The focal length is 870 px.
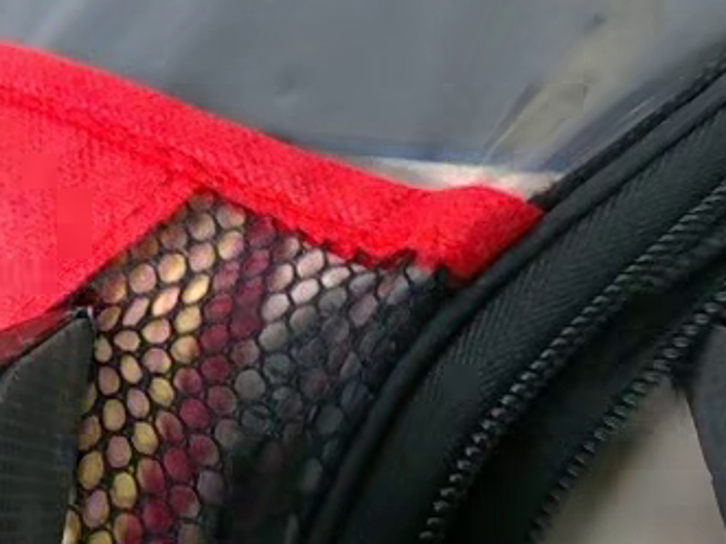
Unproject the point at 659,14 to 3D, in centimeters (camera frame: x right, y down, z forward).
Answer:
(3.4, -3.0, 10.4)

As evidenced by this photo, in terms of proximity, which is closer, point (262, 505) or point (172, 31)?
point (262, 505)

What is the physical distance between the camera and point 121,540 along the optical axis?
0.303 ft

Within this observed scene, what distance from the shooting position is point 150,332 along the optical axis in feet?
0.333

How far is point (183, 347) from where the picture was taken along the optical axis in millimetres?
99

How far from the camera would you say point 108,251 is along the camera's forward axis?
0.108m

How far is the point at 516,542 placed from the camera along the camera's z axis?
94mm

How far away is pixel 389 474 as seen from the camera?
92mm

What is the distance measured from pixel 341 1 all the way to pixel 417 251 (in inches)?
1.71

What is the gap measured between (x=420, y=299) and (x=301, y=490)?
0.078ft

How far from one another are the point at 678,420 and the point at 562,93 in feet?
0.129

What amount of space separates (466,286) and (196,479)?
0.118 feet

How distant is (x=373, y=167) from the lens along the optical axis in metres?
0.108

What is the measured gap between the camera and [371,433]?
9.1 cm

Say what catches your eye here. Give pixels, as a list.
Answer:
- mesh pocket [194, 455]

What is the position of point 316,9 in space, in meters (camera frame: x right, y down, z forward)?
(-0.006, -0.036, 0.120)

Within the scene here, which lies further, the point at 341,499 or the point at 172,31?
the point at 172,31
